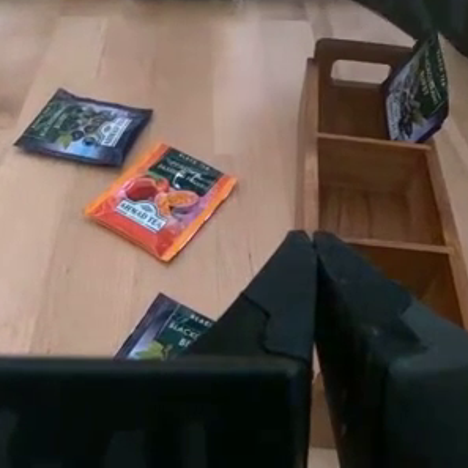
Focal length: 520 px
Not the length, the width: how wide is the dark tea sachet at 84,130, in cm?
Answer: 7.5 cm
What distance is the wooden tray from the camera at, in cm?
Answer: 32.8 cm
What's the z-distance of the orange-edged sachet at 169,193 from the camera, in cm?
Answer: 32.6 cm
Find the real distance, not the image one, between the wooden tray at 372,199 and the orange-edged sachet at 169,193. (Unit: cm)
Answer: 12.9 cm
